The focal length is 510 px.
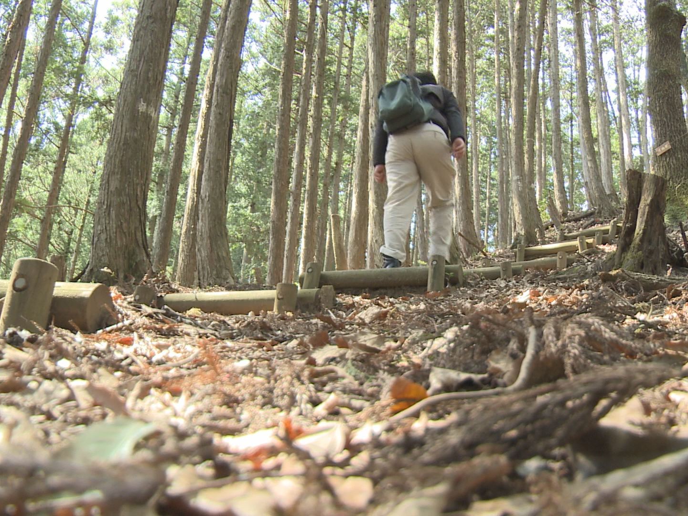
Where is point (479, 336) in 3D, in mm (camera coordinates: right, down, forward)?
(472, 274, 1784)

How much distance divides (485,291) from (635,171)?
4.73ft

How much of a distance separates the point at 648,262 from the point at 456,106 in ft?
7.44

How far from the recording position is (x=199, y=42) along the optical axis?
1188 cm

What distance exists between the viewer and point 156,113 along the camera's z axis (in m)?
5.39

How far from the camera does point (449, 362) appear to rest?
1.65 meters

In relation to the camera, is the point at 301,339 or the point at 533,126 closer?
the point at 301,339

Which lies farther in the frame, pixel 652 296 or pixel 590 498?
pixel 652 296

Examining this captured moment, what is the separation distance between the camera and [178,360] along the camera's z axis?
2036 mm

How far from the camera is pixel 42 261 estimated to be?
8.36 ft

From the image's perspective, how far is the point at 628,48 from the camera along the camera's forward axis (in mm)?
35543

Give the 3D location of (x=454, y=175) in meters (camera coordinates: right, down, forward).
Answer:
(1.07, -0.80, 4.99)

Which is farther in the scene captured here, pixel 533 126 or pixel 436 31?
pixel 533 126

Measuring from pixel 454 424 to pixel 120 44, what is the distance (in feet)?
97.6

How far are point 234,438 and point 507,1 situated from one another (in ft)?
89.7

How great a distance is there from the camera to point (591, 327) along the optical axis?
5.60 ft

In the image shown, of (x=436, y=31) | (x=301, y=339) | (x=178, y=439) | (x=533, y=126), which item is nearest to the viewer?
(x=178, y=439)

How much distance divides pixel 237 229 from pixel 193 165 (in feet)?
63.0

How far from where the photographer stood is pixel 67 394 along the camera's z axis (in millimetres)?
1439

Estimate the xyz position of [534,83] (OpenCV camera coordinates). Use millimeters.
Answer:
(5143, -4699, 13851)

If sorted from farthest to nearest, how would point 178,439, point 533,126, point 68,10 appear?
point 68,10 → point 533,126 → point 178,439

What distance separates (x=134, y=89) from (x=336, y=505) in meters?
5.29

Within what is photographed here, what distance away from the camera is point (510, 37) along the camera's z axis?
20.2 metres
